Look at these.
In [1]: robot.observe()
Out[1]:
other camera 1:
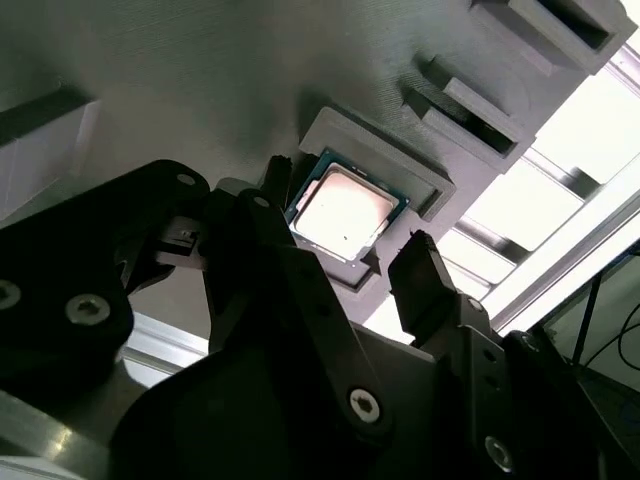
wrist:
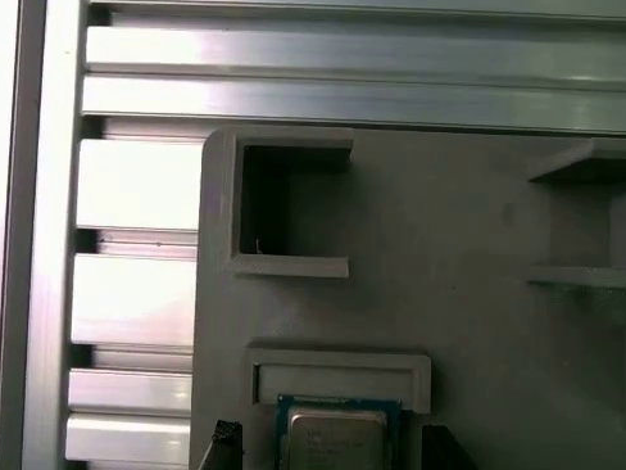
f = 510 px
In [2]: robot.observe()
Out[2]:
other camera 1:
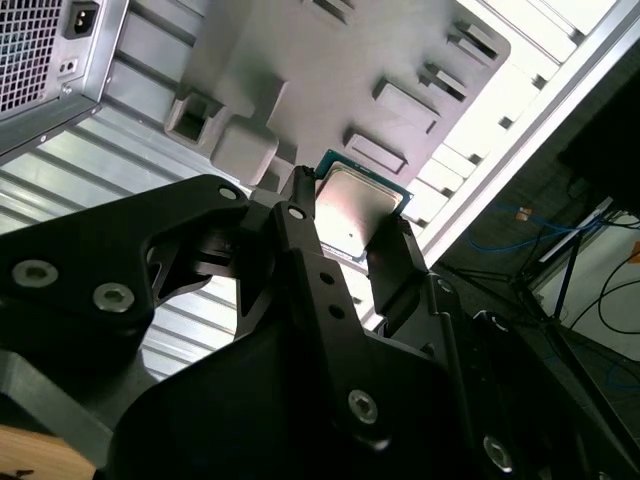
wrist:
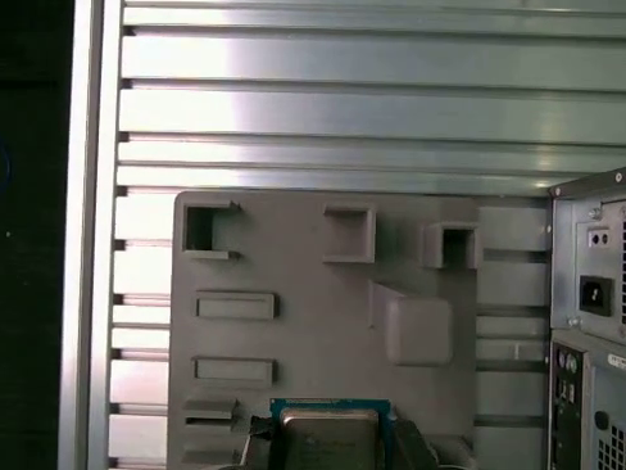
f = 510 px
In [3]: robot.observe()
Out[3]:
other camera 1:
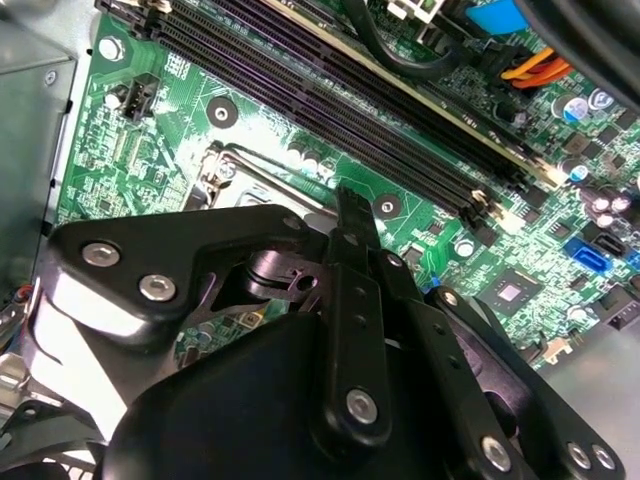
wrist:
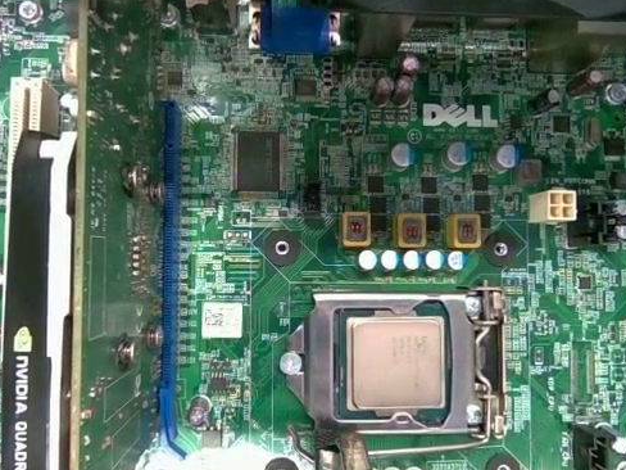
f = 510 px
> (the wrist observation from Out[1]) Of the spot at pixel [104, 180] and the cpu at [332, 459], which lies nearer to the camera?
the cpu at [332, 459]
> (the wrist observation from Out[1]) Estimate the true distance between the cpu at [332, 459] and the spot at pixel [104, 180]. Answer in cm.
11.9 centimeters
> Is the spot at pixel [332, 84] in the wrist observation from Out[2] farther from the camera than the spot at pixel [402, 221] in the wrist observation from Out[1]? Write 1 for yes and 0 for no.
1
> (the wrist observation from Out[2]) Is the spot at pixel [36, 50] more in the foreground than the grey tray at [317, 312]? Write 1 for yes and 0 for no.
0
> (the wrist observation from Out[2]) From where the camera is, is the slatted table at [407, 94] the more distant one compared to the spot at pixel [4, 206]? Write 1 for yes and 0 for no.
0
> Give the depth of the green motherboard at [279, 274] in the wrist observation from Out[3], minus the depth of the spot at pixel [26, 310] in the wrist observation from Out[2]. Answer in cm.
-104.3 centimeters
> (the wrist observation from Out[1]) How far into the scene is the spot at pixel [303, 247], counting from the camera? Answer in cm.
16.7 centimeters
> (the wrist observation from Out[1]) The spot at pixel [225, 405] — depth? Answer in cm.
16.5 centimeters
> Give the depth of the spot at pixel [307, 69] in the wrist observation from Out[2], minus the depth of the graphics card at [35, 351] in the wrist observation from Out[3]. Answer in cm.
28.1 centimeters
